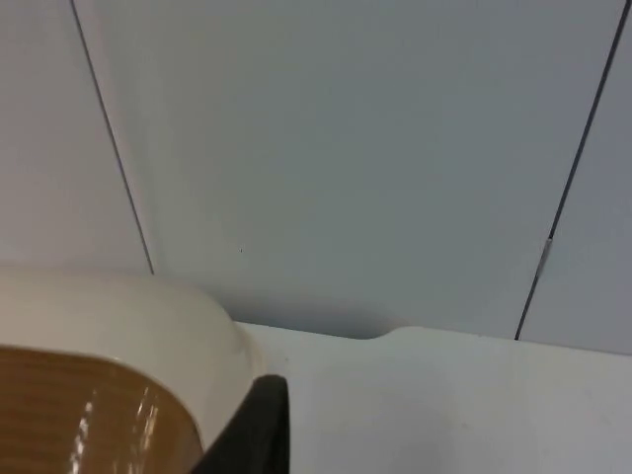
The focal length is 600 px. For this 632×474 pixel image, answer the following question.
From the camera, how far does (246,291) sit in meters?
0.669

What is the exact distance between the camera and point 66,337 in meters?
0.325

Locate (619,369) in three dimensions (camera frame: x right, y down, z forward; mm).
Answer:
(304, 116, 607)

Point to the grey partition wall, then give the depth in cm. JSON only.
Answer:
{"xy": [346, 148], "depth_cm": 50.7}

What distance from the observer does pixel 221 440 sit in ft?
0.289

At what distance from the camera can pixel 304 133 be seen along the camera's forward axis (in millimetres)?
505

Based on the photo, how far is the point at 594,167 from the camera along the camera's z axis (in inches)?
18.63

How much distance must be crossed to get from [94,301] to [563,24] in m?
0.348

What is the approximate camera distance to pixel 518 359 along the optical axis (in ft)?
2.023

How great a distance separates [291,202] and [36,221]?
0.295 meters

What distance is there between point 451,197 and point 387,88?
0.116 metres

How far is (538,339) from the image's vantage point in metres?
0.629

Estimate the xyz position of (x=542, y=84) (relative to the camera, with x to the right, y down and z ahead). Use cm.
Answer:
(16.3, -12.2, 43.5)

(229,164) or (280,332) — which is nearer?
(229,164)

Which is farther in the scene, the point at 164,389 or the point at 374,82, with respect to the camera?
the point at 374,82

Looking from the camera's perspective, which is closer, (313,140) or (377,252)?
(313,140)

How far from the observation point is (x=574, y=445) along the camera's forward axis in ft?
1.792

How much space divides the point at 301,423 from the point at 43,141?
0.359 metres
